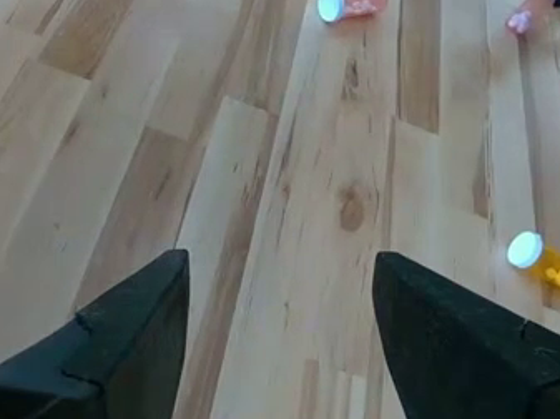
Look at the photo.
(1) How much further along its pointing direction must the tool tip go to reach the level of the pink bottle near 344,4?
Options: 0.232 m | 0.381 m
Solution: 0.381 m
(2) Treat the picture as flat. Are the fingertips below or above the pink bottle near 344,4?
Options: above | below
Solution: below
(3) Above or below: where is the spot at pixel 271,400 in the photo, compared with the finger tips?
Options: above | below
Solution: below
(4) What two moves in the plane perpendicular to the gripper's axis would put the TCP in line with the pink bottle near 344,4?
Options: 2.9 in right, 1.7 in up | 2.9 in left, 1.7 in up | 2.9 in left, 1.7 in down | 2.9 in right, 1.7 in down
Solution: 2.9 in right, 1.7 in up
